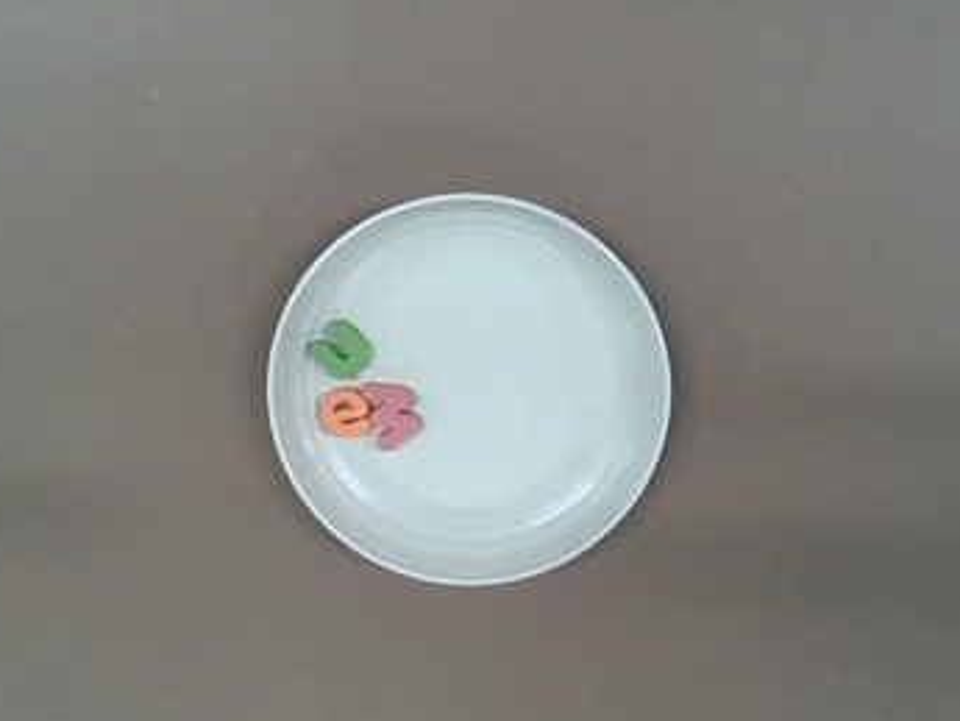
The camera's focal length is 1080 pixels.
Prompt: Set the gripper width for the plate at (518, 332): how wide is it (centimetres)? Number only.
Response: 19.8

